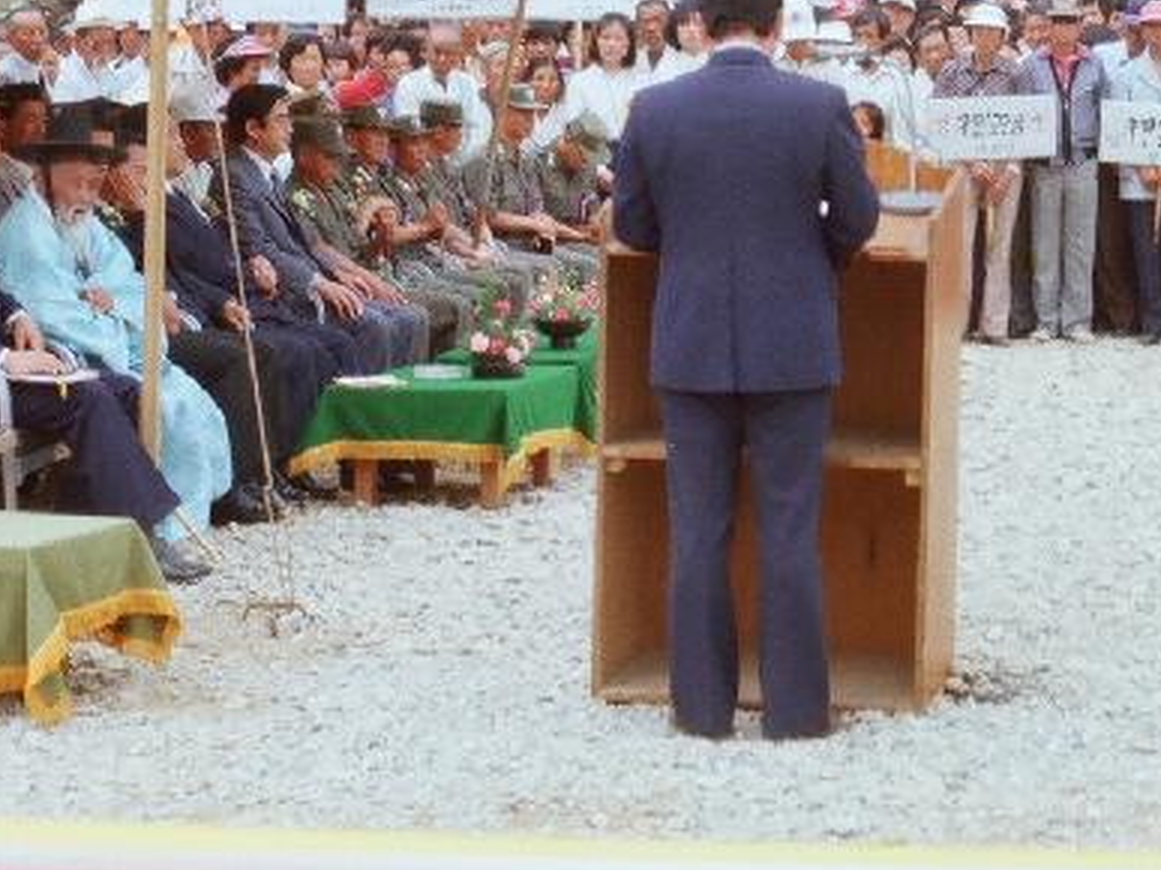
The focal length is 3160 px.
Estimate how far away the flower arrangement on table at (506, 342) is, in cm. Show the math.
Endpoints: (504, 296), (503, 378)
Actual span ~ 28.1 cm
Apparent span = sqrt((504 - 503)**2 + (378 - 296)**2) = 82 px
Distance from the camera = focal length * actual span / apparent span = 3160 * 28.1 / 82 = 1082.9 cm
